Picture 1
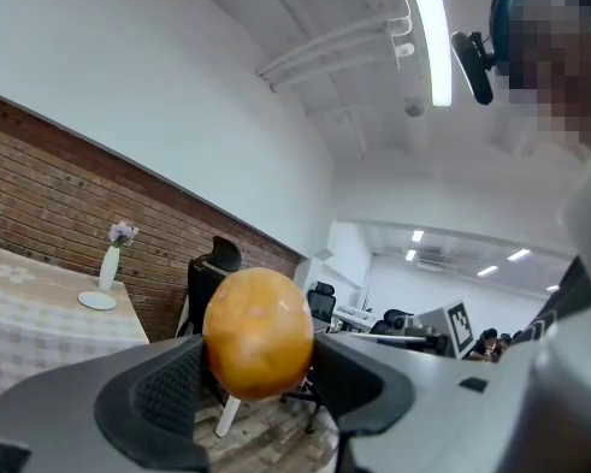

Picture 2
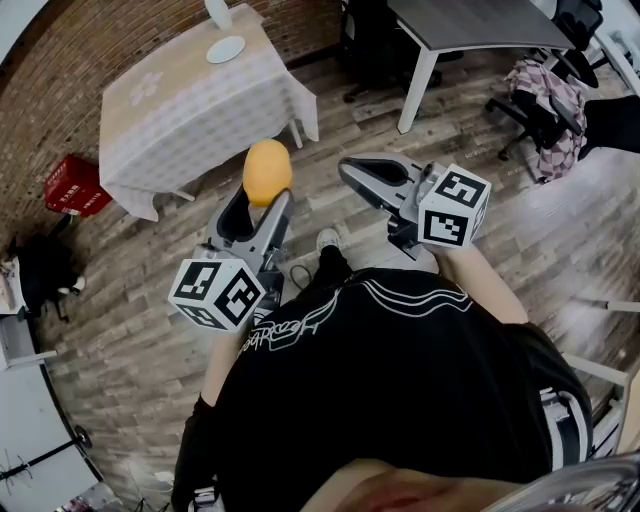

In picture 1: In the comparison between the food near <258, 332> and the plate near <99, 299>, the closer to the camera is the food.
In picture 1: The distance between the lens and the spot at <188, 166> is 1.04 m.
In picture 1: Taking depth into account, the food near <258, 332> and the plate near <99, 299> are 0.86 m apart.
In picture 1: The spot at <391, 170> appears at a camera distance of 2.54 m.
